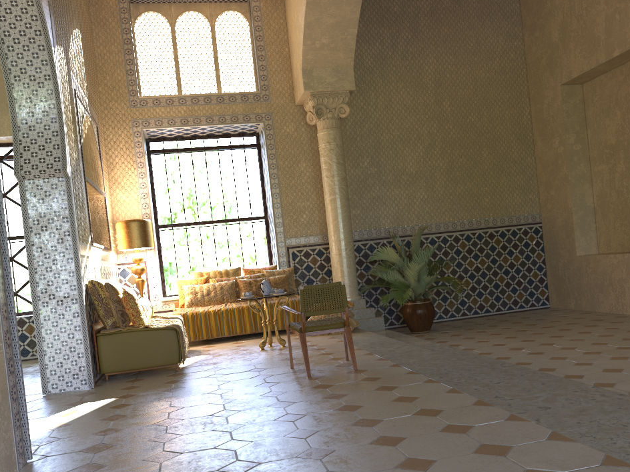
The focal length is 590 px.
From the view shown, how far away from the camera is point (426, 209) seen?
15132 mm

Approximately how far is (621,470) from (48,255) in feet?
25.2

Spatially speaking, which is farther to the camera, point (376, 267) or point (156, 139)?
point (156, 139)

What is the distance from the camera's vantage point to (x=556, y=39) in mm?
14635

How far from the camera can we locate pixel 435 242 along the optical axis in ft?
49.6

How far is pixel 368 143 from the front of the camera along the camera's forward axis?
14.9 meters

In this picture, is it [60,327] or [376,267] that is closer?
[60,327]

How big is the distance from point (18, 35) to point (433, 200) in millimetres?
10049

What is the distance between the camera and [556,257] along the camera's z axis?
15.2 metres

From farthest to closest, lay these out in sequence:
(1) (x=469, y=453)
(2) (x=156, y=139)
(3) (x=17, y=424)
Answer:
1. (2) (x=156, y=139)
2. (3) (x=17, y=424)
3. (1) (x=469, y=453)

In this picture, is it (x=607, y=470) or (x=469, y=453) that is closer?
(x=607, y=470)

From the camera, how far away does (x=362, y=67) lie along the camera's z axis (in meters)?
15.0

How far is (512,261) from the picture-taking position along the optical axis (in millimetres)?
15531

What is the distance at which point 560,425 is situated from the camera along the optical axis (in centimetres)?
462

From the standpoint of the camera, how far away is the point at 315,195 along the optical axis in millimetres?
14545

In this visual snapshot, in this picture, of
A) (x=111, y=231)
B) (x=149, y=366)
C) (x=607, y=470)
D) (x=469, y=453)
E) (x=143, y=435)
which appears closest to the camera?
(x=607, y=470)

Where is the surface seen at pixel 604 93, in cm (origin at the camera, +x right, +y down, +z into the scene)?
(677, -332, 1403)

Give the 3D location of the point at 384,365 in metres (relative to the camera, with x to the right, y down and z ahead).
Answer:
(0.95, 1.76, 7.92)

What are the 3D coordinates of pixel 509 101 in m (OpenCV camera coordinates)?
(5.12, -3.53, 15.79)

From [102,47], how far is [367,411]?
1139 cm

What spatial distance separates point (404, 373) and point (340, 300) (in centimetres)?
130

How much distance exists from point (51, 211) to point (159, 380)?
2902mm

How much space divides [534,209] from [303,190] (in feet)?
20.5
